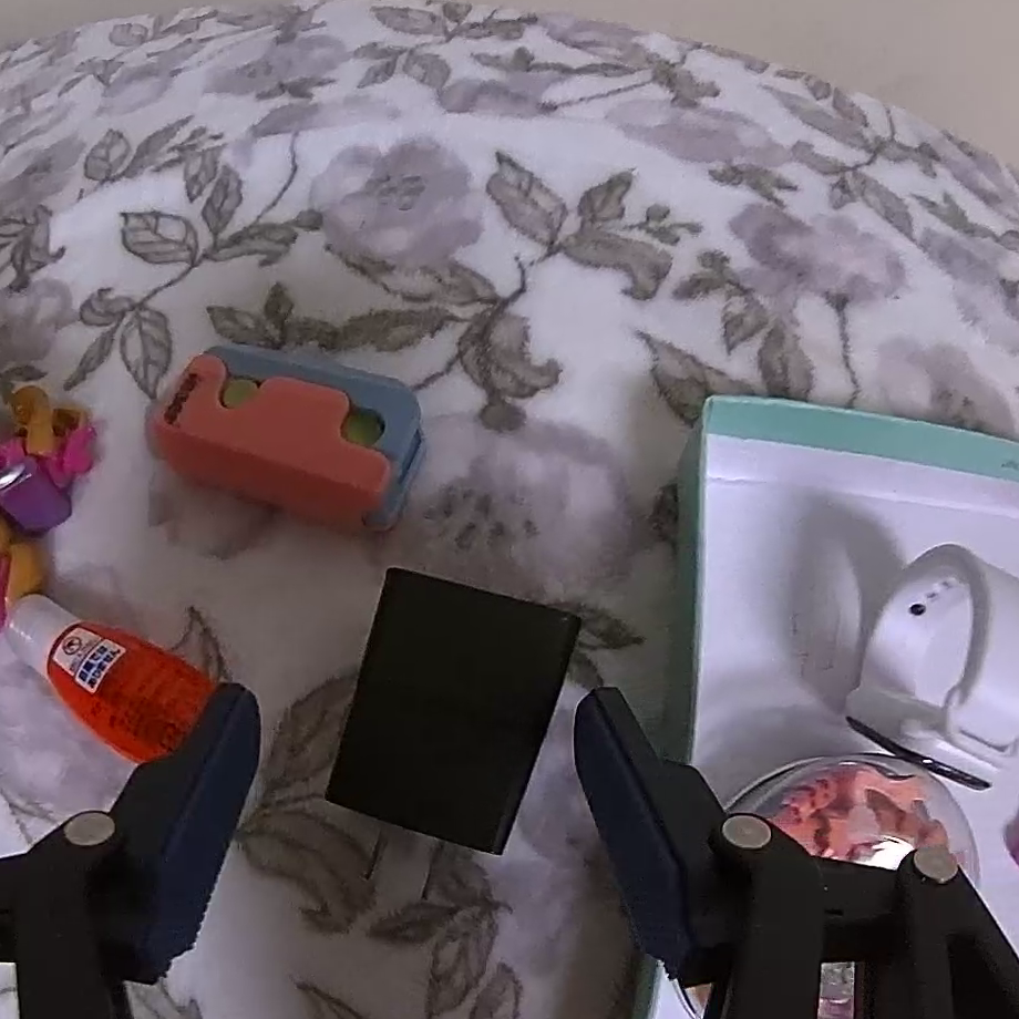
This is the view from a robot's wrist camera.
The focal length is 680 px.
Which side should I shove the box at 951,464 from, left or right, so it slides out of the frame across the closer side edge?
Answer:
left
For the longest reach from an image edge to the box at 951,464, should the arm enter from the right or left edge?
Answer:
left
